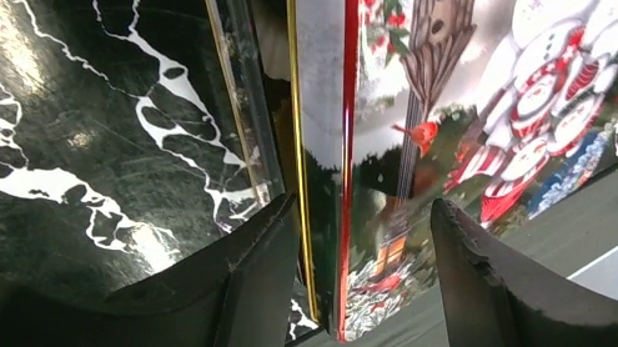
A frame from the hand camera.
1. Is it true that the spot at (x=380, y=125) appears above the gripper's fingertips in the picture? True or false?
True.
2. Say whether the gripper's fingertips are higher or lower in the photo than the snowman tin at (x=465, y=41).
Lower.
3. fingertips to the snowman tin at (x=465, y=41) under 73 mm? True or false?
True.
